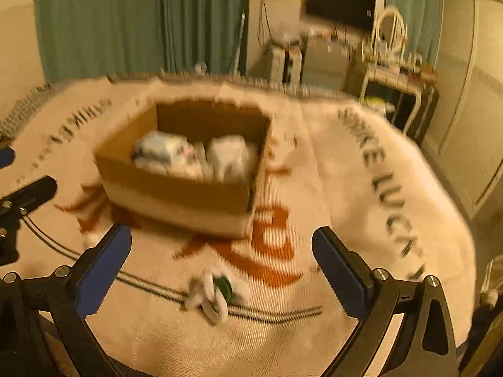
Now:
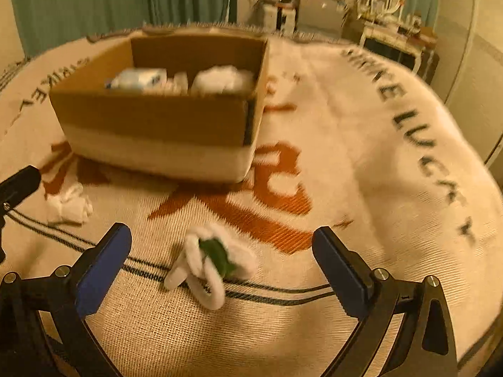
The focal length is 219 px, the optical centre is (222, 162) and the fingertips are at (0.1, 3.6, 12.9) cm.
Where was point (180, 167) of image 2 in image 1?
[199, 224]
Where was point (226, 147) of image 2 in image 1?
[234, 215]
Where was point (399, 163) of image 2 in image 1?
[368, 223]
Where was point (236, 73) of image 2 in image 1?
[244, 145]
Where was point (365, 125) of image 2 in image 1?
[346, 187]
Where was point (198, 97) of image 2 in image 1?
[212, 182]
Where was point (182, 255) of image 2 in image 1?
[200, 286]
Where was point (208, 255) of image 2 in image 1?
[218, 287]
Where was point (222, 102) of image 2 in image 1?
[234, 190]
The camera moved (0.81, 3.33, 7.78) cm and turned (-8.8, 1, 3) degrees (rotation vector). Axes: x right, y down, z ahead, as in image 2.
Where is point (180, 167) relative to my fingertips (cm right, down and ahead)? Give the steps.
Match in image 1: (199, 224)
Lens distortion: too large to triangulate
Estimated depth ≈ 19.6 cm
Right of the camera = (x - centre x) · depth / focal length = (180 - 222) · 19.6 / 219 = -3.8 cm
Down from the camera = (y - centre y) · depth / focal length = (167 - 162) · 19.6 / 219 = 0.4 cm
Offset = (right, down, depth) - fingertips = (-3.8, 0.4, 19.6) - (0.1, 3.6, 12.9) = (-3.9, -3.2, 6.7) cm
Between the fingers? no
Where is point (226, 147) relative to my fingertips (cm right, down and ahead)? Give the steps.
Match in image 1: (234, 215)
Lens distortion: small
Corrected for the turn = (234, 215) rotated by (8.8, -1, -3) degrees = (232, 180)
Parallax in y = 180 - 147 = 33 px
Pixels from centre = 180 - 162 = 18 px
Depth = (focal length · move down - pixels from centre · move ahead) / parallax = (219 · 3.33 - 18 · 7.78) / 33 = (729.27 - 140.04) / 33 = 589.23 / 33 = 17.9 cm
Right of the camera = (x - centre x) · depth / focal length = (226 - 222) · 17.9 / 219 = 0.3 cm
Down from the camera = (y - centre y) · depth / focal length = (147 - 162) · 17.9 / 219 = -1.2 cm
Offset = (right, down, depth) - fingertips = (0.3, -1.2, 17.9) - (0.1, 3.6, 12.9) = (0.2, -4.8, 5.0) cm
Between the fingers? no
